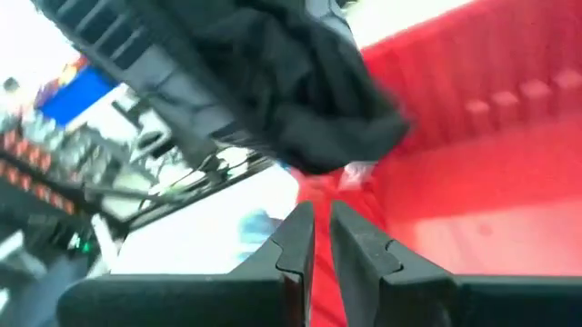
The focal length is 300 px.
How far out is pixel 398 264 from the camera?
6.1 centimetres

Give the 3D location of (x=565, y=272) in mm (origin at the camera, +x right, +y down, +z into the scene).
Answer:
(277, 109, 298)

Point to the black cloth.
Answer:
(309,108)

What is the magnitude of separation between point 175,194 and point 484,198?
724 millimetres

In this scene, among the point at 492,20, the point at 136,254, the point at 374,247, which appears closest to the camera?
the point at 374,247

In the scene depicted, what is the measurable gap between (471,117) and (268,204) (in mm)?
395

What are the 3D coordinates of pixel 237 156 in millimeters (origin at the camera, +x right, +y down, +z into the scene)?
(-146, -22, 774)

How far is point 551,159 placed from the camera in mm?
375

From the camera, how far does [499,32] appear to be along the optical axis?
351mm

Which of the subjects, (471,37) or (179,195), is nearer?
(471,37)

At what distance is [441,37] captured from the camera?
1.167ft

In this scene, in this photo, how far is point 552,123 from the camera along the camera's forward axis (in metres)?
0.40

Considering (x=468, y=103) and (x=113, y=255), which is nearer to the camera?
(x=468, y=103)

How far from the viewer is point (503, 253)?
1.105 ft

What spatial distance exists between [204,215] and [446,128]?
559mm

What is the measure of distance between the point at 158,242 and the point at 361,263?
2.586ft

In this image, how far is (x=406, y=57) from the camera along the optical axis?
370 mm

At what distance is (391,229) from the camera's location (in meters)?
0.43
